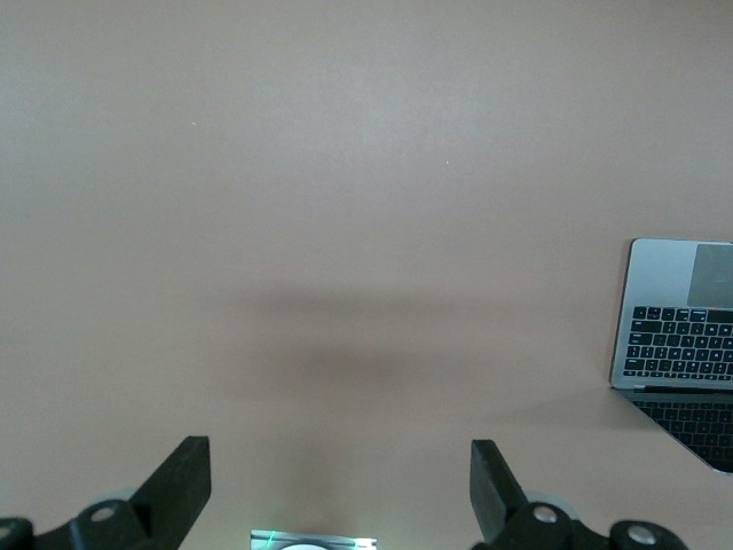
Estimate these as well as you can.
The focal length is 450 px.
The surface at (601, 418) and the surface at (124, 331) are sixty-nine centimetres apart.
The surface at (328, 252) has a depth from the camera of sixty centimetres.
When the surface at (559, 45) and the surface at (124, 331) are compared by distance to the camera, the closer is the surface at (559, 45).
Measured point to point, the surface at (255, 497) and the surface at (575, 108) are seventy-one centimetres apart.
In camera coordinates, the surface at (432, 384) has a depth of sixty-three centimetres.
Straight-line distance, the surface at (559, 45) to the surface at (432, 384): forty-seven centimetres.
The distance from the camera to the surface at (255, 497) is sixty-seven centimetres.
The picture puts the surface at (601, 418) at a depth of sixty-three centimetres.
